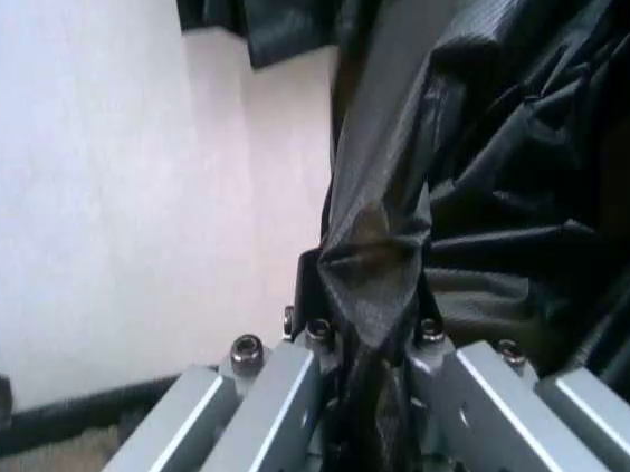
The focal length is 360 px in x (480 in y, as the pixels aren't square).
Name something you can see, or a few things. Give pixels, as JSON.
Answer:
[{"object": "garbage bag", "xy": [384, 275]}]

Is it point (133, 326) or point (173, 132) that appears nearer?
point (173, 132)

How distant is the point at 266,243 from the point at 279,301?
8.2 cm

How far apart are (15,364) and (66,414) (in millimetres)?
82

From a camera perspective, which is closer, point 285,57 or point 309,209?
point 285,57

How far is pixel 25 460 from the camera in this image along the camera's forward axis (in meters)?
0.47

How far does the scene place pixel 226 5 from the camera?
303mm

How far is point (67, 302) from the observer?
1.373 ft

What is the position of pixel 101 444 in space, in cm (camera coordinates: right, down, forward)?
(-28.8, 21.2, 48.9)

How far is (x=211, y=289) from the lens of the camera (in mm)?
472

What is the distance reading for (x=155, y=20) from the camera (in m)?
0.33

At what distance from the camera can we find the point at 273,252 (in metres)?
0.48

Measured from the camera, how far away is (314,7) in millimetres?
322

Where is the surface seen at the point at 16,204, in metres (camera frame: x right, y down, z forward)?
(-0.292, -0.023, 0.358)

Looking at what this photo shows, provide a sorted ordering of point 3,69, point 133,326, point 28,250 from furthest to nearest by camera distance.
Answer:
point 133,326, point 28,250, point 3,69

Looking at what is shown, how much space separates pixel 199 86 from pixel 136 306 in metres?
0.22

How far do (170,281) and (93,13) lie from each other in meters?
0.23

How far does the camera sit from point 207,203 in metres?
0.42
